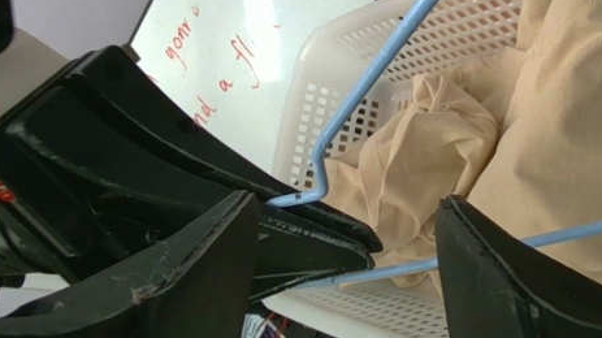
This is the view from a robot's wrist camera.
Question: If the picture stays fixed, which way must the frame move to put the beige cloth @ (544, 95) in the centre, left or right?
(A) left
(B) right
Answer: B

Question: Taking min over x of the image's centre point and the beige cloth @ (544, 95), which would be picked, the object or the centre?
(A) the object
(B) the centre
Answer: B

